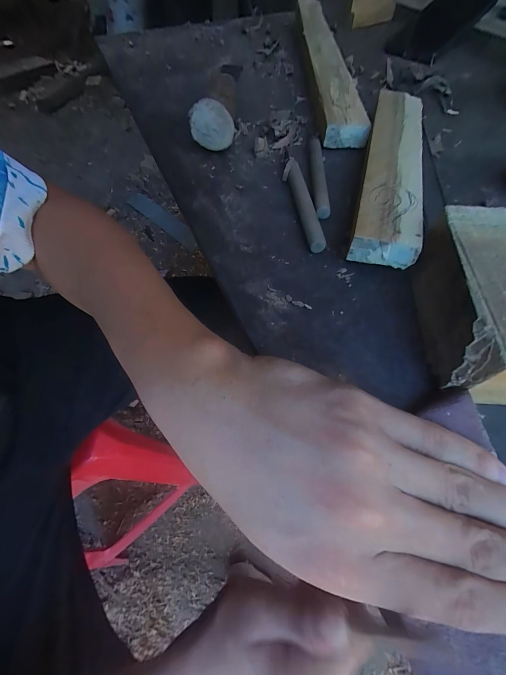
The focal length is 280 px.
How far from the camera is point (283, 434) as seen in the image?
0.359ft

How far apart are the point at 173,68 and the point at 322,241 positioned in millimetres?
396

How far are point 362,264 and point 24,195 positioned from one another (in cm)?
25.4

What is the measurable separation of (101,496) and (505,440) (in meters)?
0.967

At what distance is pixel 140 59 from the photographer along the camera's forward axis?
412 millimetres

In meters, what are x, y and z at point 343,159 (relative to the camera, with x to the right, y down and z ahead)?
(0.088, -0.170, 0.270)

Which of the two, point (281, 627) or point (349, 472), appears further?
point (281, 627)

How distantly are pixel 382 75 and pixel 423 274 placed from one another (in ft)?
1.181

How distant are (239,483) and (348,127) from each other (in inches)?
12.14

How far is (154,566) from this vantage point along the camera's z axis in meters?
0.703

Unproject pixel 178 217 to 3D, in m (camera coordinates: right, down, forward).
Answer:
(-0.368, -0.599, 1.427)

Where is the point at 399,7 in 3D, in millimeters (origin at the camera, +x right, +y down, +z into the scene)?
(275, -613, 530)

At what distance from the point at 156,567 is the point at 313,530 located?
843 mm

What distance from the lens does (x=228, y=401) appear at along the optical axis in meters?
0.123

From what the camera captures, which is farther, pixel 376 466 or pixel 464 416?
pixel 464 416

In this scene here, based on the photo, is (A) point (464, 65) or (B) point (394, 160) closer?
(B) point (394, 160)

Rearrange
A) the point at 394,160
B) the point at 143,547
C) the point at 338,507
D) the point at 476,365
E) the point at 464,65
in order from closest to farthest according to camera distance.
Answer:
the point at 338,507
the point at 476,365
the point at 394,160
the point at 464,65
the point at 143,547

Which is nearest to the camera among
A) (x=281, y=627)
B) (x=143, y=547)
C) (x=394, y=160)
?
(x=281, y=627)

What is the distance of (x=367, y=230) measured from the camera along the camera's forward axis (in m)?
0.171

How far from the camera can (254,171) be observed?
0.256 metres

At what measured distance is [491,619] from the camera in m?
0.090

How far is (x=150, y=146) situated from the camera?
28.7 cm

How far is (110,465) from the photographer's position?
1.466 ft
